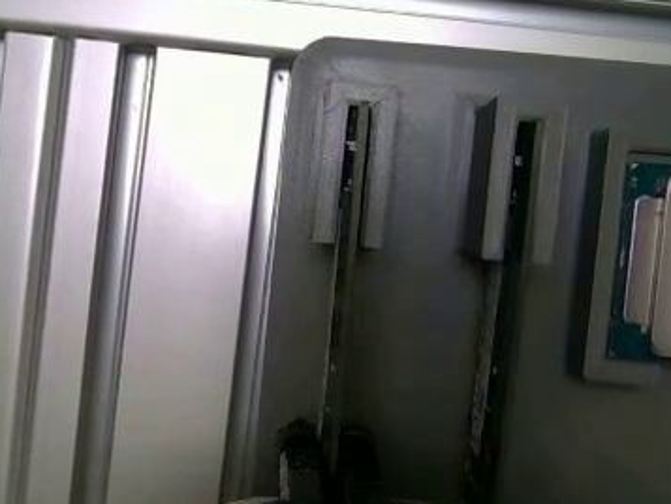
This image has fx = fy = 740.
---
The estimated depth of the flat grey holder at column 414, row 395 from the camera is 18 centimeters.
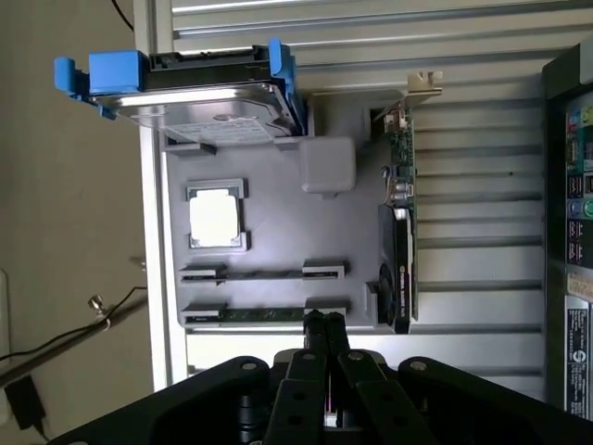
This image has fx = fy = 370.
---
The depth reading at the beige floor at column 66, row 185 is 127 centimeters.
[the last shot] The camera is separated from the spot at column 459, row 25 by 31 centimeters.
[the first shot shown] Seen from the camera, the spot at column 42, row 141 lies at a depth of 18 centimeters.
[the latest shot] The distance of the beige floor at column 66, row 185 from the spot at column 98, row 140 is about 20 centimeters.
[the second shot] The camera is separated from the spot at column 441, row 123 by 32 centimeters.
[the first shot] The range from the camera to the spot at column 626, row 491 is 19 centimeters.
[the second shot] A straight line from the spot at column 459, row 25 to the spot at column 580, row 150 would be 14 centimeters long.
